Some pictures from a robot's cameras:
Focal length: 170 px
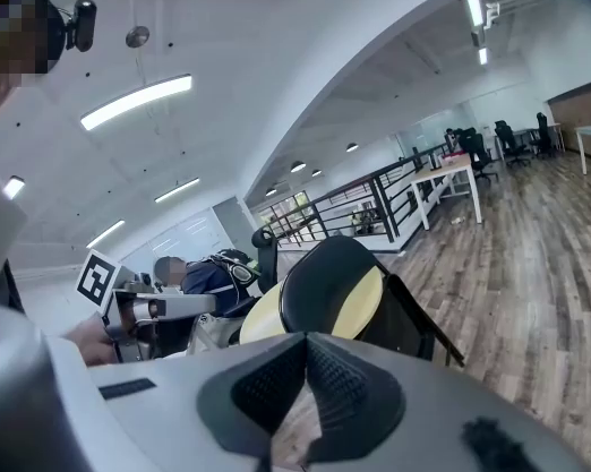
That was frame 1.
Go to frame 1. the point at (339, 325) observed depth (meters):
0.41
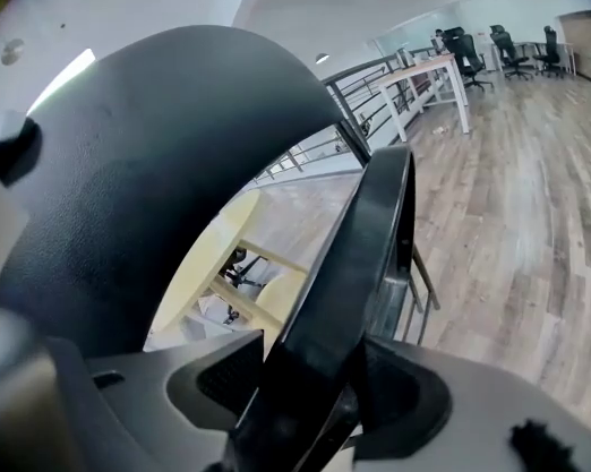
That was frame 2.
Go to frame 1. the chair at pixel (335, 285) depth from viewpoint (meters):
0.48
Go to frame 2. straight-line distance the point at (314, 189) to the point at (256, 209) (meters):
1.90
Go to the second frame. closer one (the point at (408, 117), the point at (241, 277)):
point at (241, 277)
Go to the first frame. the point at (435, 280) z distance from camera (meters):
1.15
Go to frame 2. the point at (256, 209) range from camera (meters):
0.44
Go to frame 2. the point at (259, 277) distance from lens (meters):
1.60
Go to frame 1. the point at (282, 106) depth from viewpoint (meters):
2.29
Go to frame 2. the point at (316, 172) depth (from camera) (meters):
2.42
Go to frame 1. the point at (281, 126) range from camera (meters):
2.50
